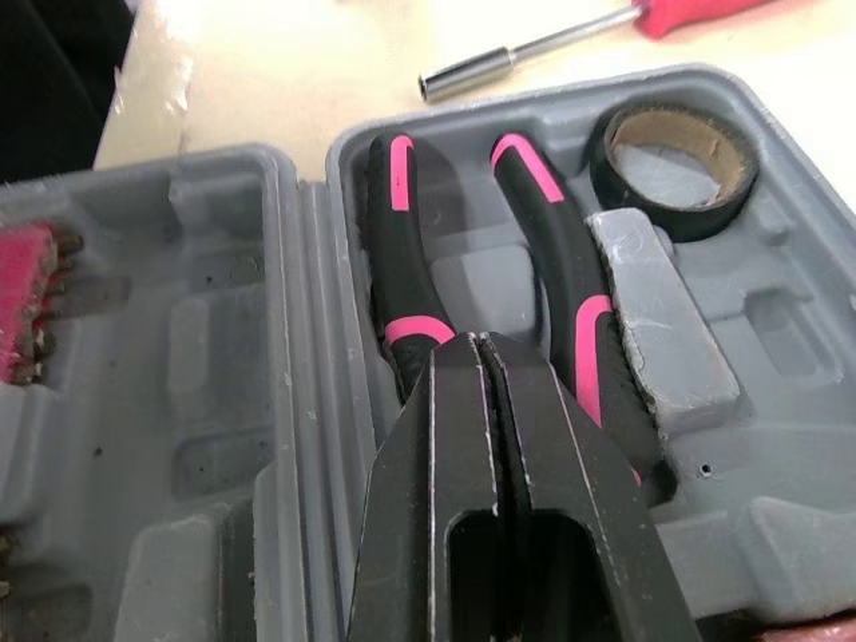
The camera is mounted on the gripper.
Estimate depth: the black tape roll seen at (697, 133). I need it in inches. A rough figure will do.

5 in.

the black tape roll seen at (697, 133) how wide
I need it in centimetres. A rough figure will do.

4 cm.

